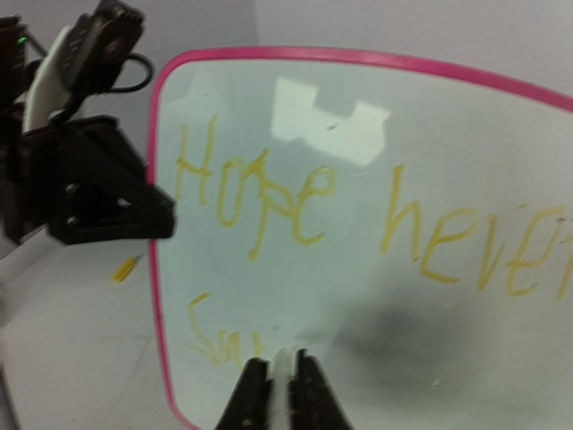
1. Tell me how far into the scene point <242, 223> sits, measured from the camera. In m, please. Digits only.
0.152
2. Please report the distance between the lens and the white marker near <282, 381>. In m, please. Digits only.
0.082
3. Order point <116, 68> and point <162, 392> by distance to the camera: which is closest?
point <116, 68>
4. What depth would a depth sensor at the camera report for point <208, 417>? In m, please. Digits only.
0.212
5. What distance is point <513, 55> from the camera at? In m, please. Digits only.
0.320
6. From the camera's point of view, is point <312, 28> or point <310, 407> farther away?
point <312, 28>
